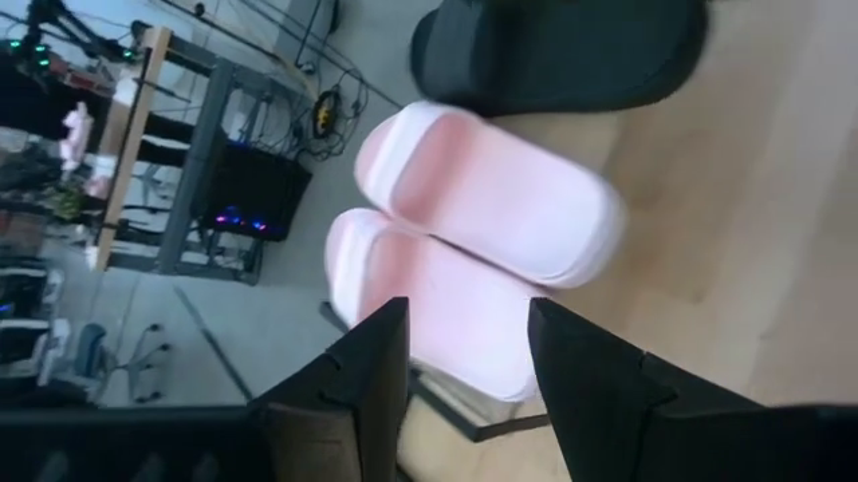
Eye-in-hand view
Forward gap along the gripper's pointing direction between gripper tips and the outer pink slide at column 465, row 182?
about 21.7 cm
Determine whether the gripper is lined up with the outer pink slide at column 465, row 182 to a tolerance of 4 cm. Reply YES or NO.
YES
